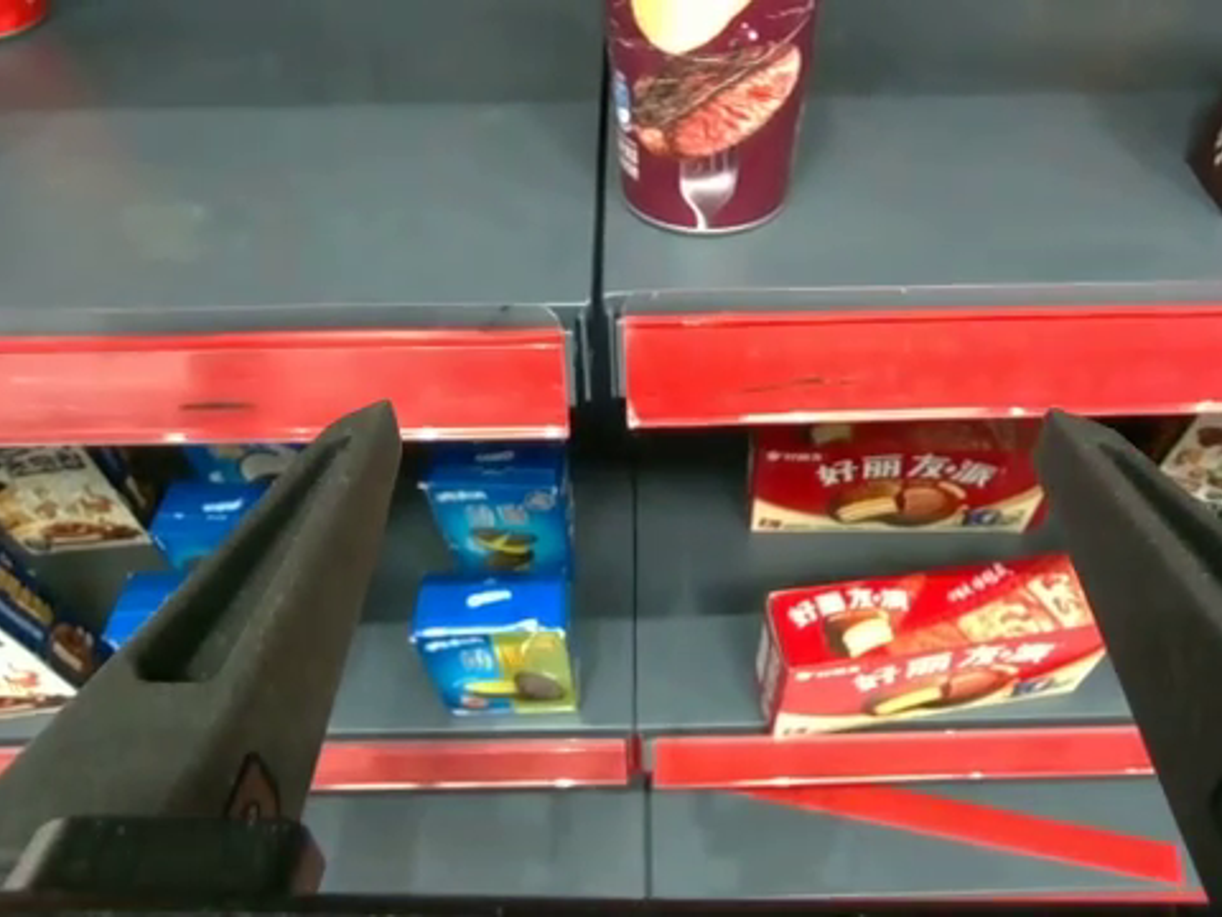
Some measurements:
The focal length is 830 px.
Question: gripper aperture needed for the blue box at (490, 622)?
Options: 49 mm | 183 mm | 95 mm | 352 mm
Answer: 95 mm

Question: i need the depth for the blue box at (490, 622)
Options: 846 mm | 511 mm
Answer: 511 mm

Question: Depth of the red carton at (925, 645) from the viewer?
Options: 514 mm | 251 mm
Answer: 514 mm

